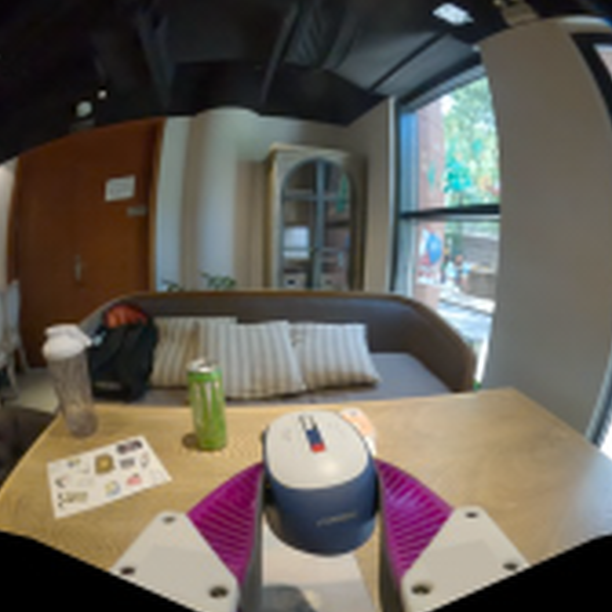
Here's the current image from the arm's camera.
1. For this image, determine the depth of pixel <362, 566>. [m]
0.269 m
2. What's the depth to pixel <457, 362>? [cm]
123.8 cm
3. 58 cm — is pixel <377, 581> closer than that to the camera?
yep
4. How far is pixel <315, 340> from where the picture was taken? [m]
1.425 m
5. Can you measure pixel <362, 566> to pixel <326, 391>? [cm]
93.5 cm
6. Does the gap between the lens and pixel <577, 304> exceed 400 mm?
yep
